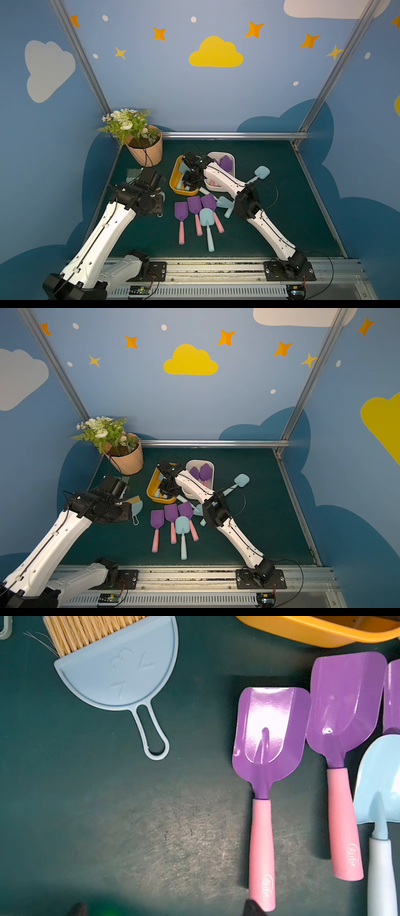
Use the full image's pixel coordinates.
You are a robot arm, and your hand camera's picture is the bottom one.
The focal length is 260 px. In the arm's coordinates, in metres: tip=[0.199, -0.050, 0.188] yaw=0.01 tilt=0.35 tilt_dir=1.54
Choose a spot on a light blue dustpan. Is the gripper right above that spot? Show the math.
Light blue dustpan: at (118, 672)
Spot straight below the gripper: (163, 781)
Gap right in the picture ≈ -0.043 m
Gap up in the picture ≈ 0.101 m
Picture right, in the arm's axes = (cos(yaw), sin(yaw)) = (cos(0.01), sin(0.01)) = (1.000, 0.010)
Picture up, in the arm's axes = (-sin(yaw), cos(yaw)) = (-0.010, 1.000)
Move = gap right × picture right + gap up × picture up = -0.043 × (1.000, 0.010) + 0.101 × (-0.010, 1.000) = (-0.044, 0.101) m
Goal = tip + move = (0.199, -0.050) + (-0.044, 0.101) = (0.155, 0.051) m
Length of the move = √((-0.044)² + 0.101²) = 0.110 m
Lined up (within 0.02 m)? 0.110 ≥ 0.02, so no
